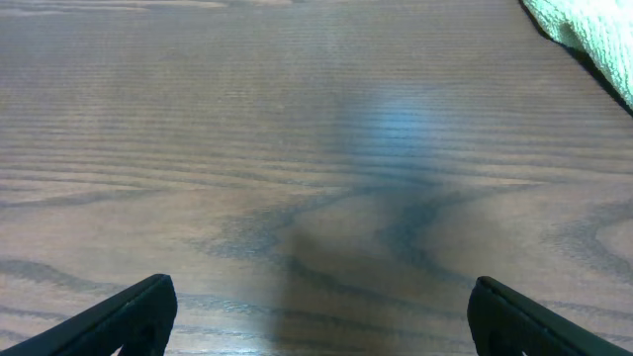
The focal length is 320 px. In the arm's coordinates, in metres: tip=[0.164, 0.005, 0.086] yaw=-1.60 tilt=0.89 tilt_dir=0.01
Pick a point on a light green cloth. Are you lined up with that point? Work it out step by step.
Light green cloth: at (586, 24)
Spot straight below the gripper: (324, 308)
Offset right in the image ~ 0.190 m
Offset up in the image ~ 0.188 m
Image right, in the arm's axes = (cos(yaw), sin(yaw)) = (cos(-1.60), sin(-1.60)) = (-0.029, -1.000)
Image up, in the arm's axes = (-sin(yaw), cos(yaw)) = (1.000, -0.029)
Move = offset right * image right + offset up * image up = 0.190 * (-0.029, -1.000) + 0.188 * (1.000, -0.029) = (0.182, -0.195) m
New position = tip + move = (0.164, 0.005) + (0.182, -0.195) = (0.346, -0.190) m
Length of the move = sqrt(0.182**2 + (-0.195)**2) = 0.267 m
Lined up (within 0.02 m)? 0.267 >= 0.02, so no
